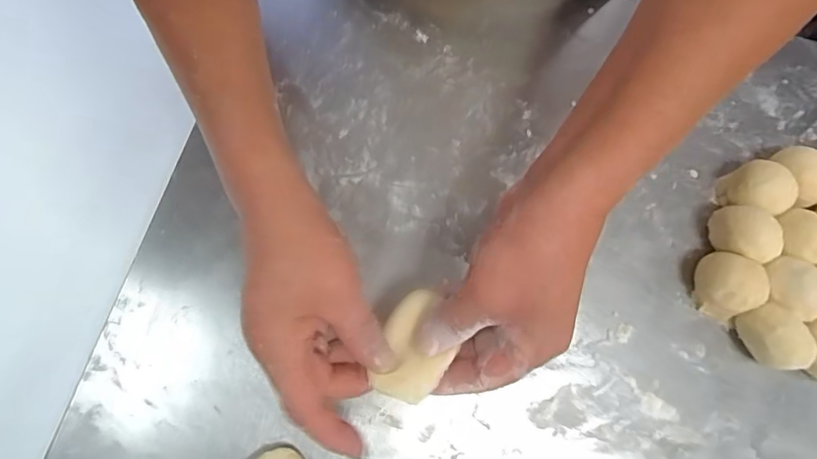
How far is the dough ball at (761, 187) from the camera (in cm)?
36.6
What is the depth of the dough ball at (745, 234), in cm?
35.5
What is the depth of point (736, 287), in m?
0.324
